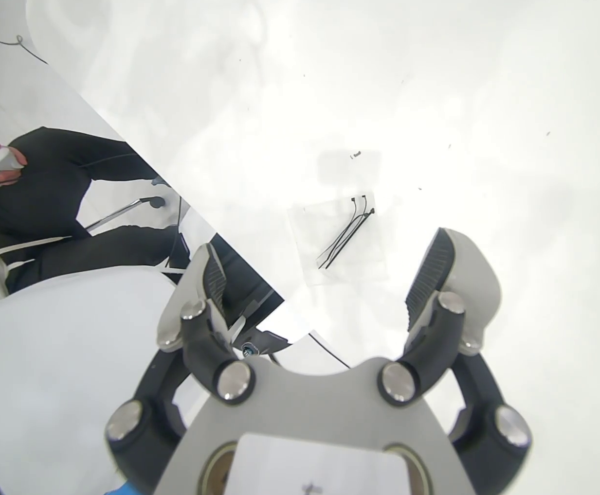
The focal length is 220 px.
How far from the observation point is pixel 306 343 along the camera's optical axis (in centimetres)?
119.0

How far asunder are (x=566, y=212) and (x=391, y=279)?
0.17 m

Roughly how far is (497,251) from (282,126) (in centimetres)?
27.0

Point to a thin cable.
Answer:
[330,352]

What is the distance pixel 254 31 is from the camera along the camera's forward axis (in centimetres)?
21.7

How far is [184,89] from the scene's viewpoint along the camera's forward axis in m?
0.27

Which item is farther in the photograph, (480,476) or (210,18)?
(210,18)

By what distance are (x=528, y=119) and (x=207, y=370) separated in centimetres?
29.1

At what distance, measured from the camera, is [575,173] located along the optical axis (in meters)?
0.17

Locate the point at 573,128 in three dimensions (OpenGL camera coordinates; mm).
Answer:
(238, 103, -156)

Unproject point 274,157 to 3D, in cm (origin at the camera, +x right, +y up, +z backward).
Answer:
(-2.9, 11.0, -25.6)

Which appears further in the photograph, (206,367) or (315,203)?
(315,203)

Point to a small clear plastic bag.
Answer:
[374, 260]

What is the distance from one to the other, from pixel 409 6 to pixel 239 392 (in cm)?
29.8

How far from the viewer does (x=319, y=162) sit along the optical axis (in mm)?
240

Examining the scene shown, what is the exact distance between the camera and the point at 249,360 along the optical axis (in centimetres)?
6.6

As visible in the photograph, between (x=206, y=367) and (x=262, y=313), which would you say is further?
(x=262, y=313)

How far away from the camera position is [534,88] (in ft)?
0.51

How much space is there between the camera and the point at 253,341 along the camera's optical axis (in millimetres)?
820
